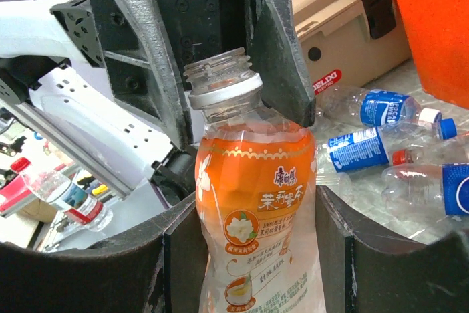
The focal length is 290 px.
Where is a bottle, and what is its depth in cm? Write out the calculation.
Location: (51, 186)
Endpoints: (52, 206), (69, 180)
Apparent span = √((69 - 52)² + (206 - 180)²) = 31 px
True span ≈ 6.5 cm
Distance from the camera = focal length · true span / apparent span = 290 · 6.5 / 31 = 60.8 cm
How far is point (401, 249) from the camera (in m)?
0.066
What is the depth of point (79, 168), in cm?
105.2
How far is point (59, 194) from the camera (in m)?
0.625
